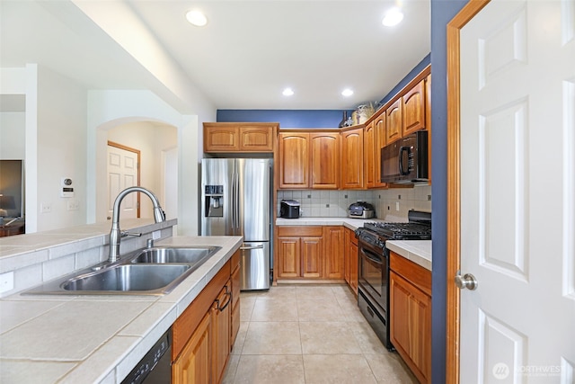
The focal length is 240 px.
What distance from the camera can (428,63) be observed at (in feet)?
7.92

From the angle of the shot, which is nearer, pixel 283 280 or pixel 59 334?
pixel 59 334

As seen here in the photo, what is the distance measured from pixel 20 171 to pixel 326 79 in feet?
13.4

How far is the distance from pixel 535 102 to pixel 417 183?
5.18ft

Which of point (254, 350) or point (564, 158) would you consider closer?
point (564, 158)

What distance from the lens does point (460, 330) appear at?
3.51 feet

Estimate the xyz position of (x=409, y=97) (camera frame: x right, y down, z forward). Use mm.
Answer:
(1071, -830, 2141)

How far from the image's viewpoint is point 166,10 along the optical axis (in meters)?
1.81

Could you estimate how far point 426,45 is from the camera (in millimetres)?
2256

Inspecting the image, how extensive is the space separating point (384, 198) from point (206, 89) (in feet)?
9.38

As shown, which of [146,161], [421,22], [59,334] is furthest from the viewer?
[146,161]

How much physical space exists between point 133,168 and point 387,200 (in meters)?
4.25

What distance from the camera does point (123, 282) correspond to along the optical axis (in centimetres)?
124

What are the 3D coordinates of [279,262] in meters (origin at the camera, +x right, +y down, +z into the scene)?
(-0.11, 0.97, 3.35)

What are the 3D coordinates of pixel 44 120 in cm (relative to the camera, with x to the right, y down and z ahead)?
(-263, -78, 263)

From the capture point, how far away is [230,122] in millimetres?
3576

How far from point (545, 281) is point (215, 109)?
13.0 ft

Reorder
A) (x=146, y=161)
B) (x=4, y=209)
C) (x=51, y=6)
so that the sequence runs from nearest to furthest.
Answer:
(x=51, y=6), (x=4, y=209), (x=146, y=161)

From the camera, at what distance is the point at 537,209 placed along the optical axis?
0.73m

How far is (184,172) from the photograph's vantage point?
3170mm

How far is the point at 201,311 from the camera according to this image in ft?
3.54

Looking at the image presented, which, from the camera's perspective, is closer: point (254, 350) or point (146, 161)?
point (254, 350)

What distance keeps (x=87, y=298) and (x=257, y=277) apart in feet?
8.11
